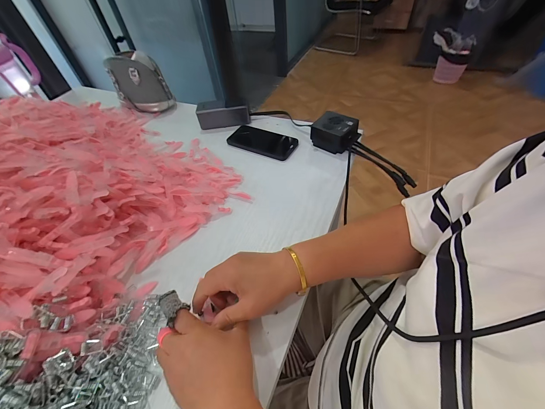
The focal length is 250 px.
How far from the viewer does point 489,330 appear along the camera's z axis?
17.3cm

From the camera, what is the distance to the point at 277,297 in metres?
0.29

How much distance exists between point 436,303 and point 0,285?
1.497 ft

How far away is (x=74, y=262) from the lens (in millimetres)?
318

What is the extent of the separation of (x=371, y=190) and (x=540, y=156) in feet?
4.53

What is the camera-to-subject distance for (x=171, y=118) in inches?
27.72

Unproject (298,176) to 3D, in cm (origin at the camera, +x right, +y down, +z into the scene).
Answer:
(5.2, -5.7, 50.9)

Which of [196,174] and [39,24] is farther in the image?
[39,24]

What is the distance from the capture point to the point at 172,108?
28.61 inches

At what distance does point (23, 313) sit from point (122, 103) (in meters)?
0.66

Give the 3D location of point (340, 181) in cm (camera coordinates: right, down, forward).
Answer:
(13.2, -4.3, 48.5)

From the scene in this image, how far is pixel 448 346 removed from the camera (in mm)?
193

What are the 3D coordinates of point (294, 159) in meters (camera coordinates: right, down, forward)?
(0.048, -0.097, 0.538)

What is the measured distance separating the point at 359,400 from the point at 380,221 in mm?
204

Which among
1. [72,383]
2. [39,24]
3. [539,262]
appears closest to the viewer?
[539,262]

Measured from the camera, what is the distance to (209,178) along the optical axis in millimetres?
495

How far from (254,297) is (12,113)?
0.58 meters

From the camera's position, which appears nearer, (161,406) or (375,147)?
(161,406)

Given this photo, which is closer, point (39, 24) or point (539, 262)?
point (539, 262)

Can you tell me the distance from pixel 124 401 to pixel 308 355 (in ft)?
1.07

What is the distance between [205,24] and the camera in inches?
48.81

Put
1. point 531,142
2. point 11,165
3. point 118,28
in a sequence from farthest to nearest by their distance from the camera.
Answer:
point 118,28 > point 11,165 > point 531,142

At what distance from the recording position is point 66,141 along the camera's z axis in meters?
0.47
